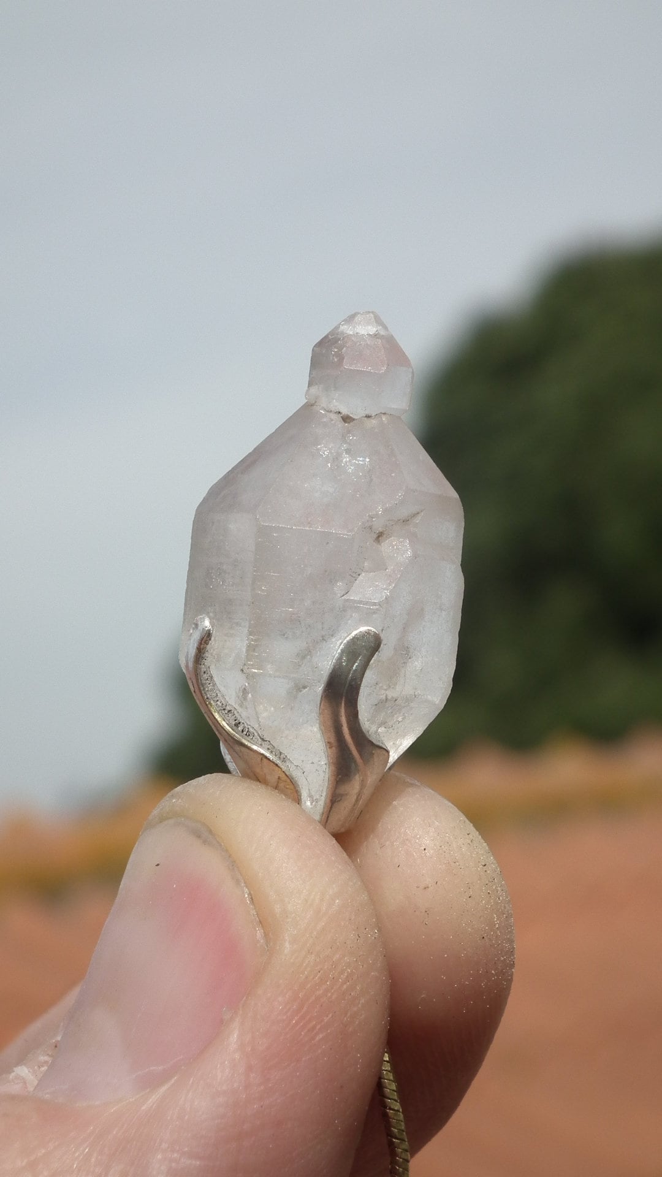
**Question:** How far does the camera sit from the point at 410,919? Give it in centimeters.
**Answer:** 11 centimeters.

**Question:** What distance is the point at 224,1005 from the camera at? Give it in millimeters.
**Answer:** 100 millimeters.

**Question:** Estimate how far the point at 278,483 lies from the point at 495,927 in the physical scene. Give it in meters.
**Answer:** 0.03 meters.

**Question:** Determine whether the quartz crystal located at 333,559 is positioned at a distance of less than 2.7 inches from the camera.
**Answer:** No.

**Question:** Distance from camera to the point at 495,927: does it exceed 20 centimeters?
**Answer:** No.

